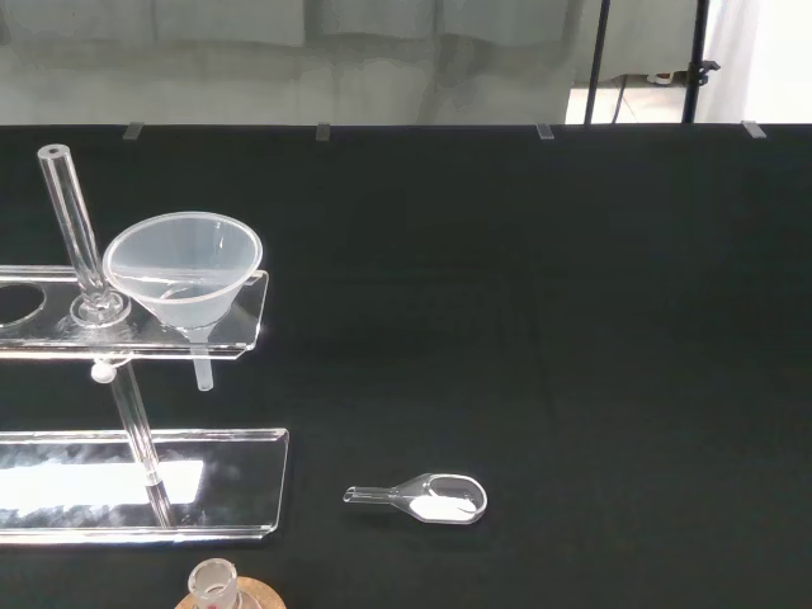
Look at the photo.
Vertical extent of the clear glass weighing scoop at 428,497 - 0.7 inches
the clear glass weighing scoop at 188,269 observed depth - 20.0 inches
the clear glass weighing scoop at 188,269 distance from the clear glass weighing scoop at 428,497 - 9.6 inches
